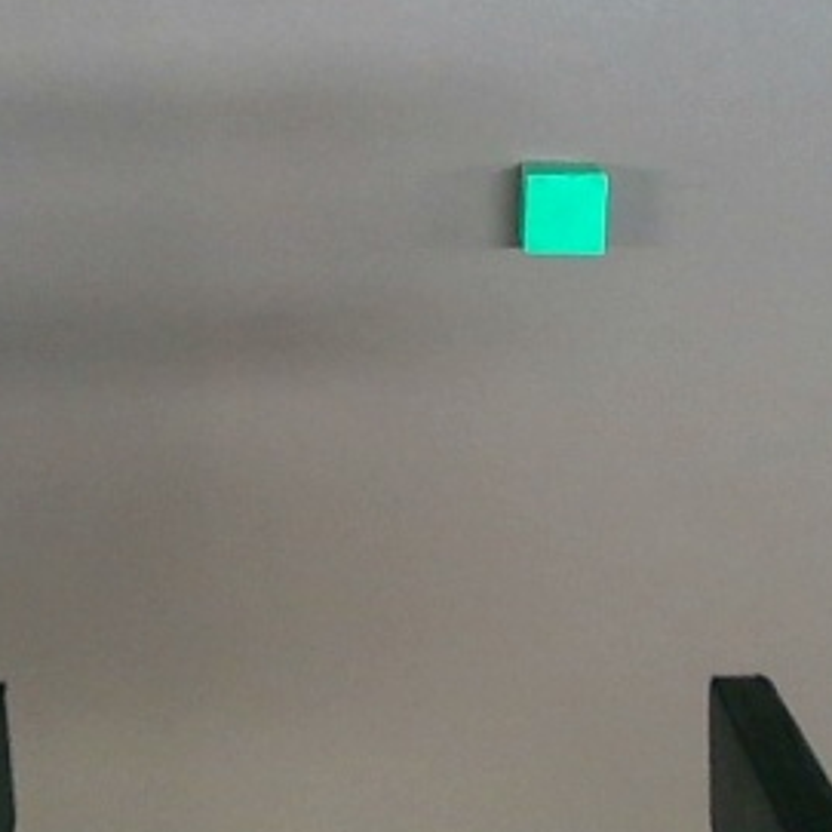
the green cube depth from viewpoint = 51.3 centimetres
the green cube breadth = 3.6 centimetres
